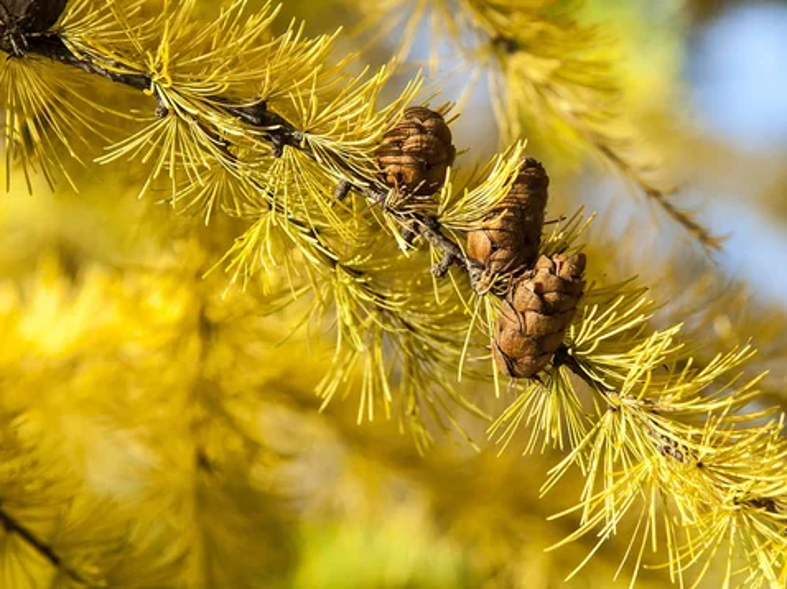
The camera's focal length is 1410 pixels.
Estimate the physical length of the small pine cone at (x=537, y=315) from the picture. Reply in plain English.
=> It comes to about 2.9cm.
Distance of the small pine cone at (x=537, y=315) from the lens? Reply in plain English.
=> The depth is 30.5cm.
